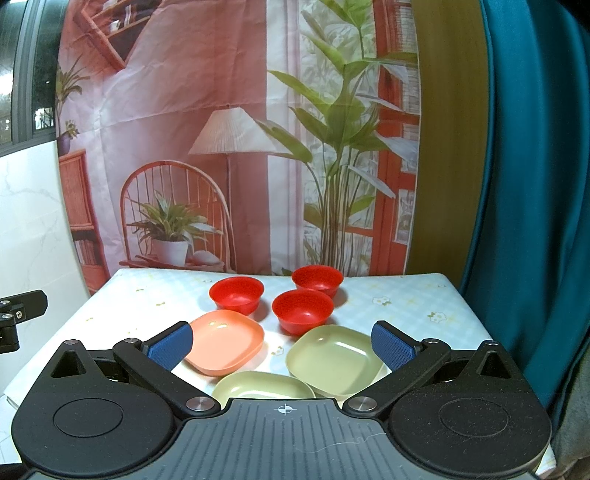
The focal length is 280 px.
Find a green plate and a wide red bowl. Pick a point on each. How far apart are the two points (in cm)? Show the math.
Green plate: at (240, 384), depth ≈ 38.4 cm
Wide red bowl: at (238, 294), depth ≈ 61.6 cm
Gap across the image ≈ 11.5 cm
Depth gap = 61.6 - 38.4 = 23.2 cm
Distance = √(gap across the image² + depth gap²) = √(11.5² + 23.2²) = 25.9 cm
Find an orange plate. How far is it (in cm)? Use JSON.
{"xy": [226, 339], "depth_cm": 50.3}
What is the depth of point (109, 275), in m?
0.938
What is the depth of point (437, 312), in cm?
55.1
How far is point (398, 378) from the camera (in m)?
0.066
